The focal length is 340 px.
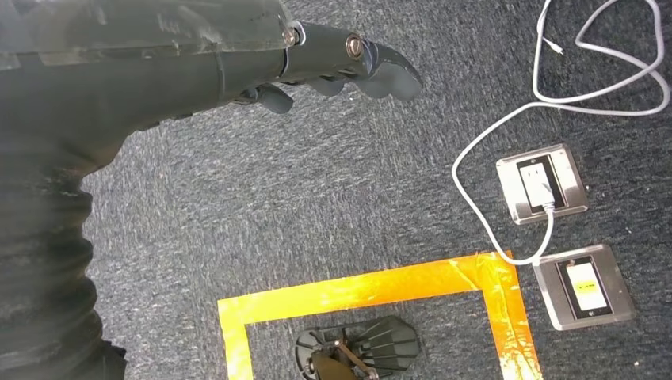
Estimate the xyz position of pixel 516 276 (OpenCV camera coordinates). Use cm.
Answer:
(29.7, 14.8, 56.1)

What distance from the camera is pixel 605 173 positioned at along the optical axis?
1.765 ft

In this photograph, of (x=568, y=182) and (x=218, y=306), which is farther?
(x=218, y=306)

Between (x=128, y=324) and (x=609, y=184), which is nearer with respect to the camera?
(x=609, y=184)

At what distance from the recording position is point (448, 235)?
0.600 m

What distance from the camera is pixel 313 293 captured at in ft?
2.212

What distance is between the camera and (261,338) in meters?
0.707

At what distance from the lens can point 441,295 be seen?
595mm

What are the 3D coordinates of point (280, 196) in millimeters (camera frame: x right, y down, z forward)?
(-118, 20, 718)

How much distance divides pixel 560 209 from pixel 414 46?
386mm

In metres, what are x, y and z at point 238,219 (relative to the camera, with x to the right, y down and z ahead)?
(-0.213, 0.071, 0.747)

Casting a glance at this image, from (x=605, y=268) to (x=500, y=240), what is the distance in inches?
6.06

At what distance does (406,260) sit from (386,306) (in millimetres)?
92

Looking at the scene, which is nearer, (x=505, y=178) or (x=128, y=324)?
(x=505, y=178)

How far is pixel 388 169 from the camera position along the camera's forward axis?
25.42 inches

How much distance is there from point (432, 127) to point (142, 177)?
699 mm

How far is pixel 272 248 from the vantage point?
0.713 meters

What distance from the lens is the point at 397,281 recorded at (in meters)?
0.622

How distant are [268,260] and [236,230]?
10.1 cm

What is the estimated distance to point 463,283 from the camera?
1.920ft

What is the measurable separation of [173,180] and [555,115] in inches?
31.57
